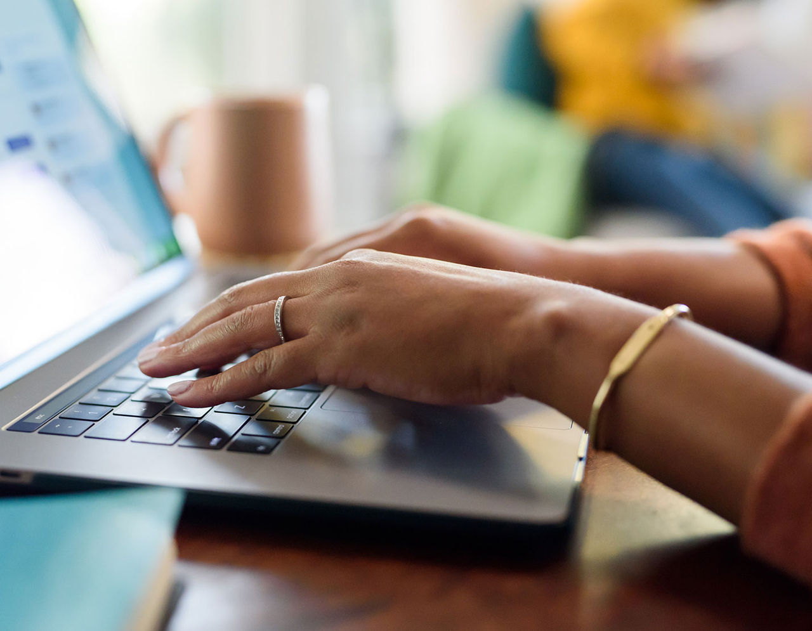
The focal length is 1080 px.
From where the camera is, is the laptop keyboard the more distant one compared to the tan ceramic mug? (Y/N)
N
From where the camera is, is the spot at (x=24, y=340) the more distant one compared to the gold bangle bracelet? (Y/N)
Y
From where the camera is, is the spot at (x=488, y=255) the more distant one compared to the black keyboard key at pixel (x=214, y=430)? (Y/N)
Y
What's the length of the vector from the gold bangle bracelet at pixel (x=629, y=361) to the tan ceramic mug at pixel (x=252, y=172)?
33.2 cm
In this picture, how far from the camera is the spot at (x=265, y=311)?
44.9 cm
